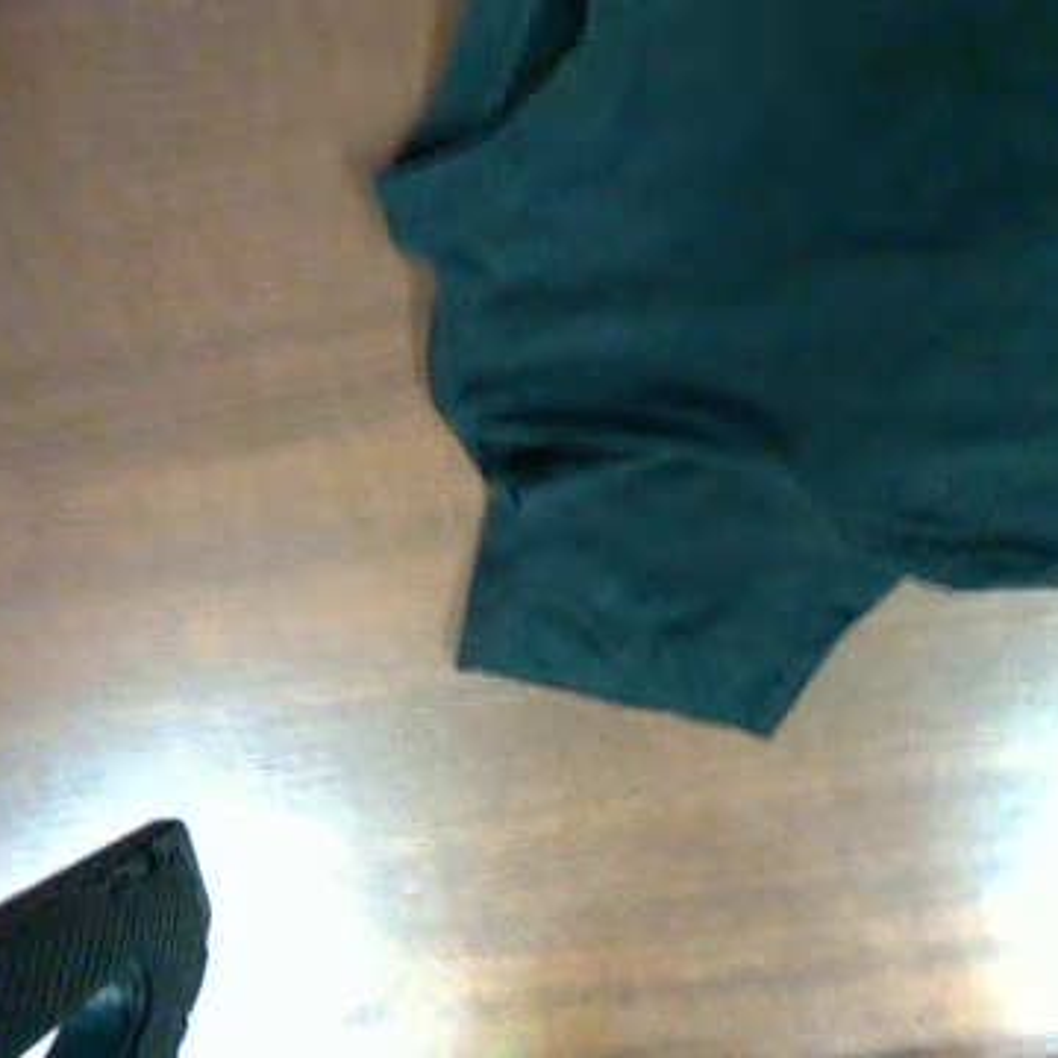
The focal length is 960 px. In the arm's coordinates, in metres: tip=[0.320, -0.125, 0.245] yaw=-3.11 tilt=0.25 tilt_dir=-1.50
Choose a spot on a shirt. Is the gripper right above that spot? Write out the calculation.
Shirt: pixel (1053, 268)
Where the gripper would land: (676, 482)
Offset right in the picture ≈ 0.128 m
Offset up in the picture ≈ 0.076 m
Picture right, in the arm's axes = (cos(yaw), sin(yaw)) = (cos(-3.11), sin(-3.11)) = (-1.000, -0.032)
Picture up, in the arm's axes = (-sin(yaw), cos(yaw)) = (0.032, -1.000)
Move = offset right × picture right + offset up × picture up = 0.128 × (-1.000, -0.032) + 0.076 × (0.032, -1.000) = (-0.126, -0.080) m
Target = tip + move = (0.320, -0.125) + (-0.126, -0.080) = (0.194, -0.205) m
Length of the move = √((-0.126)² + (-0.080)²) = 0.149 m
Lined up (within 0.02 m)? 0.149 ≥ 0.02, so no
